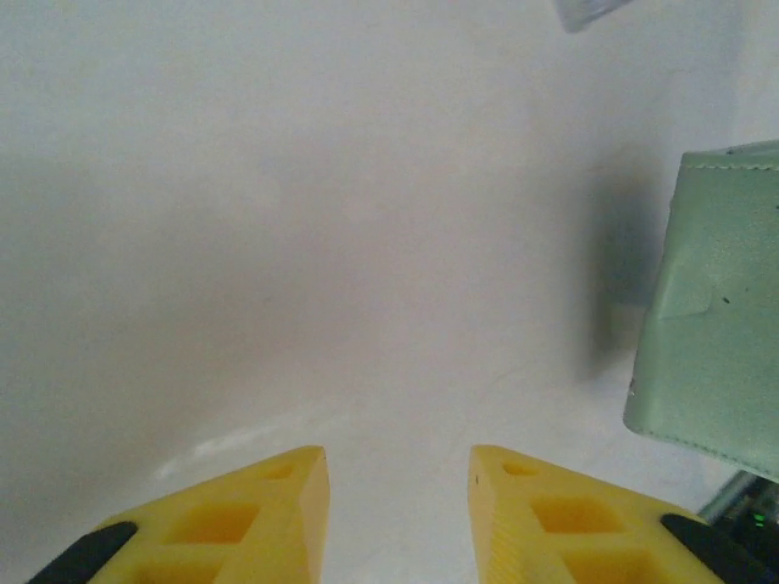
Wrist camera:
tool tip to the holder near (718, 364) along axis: 5.5 centimetres
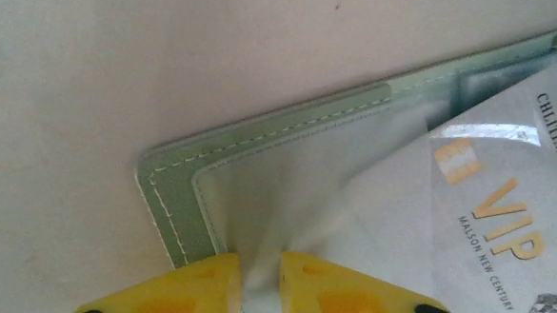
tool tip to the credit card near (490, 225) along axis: 1.2 centimetres
